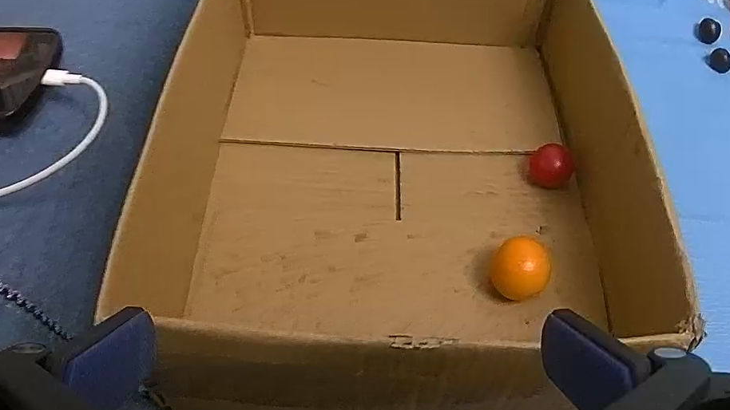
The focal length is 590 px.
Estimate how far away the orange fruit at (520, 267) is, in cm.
35.4
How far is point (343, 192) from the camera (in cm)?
41.6
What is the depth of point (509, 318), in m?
0.347
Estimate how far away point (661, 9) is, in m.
0.597
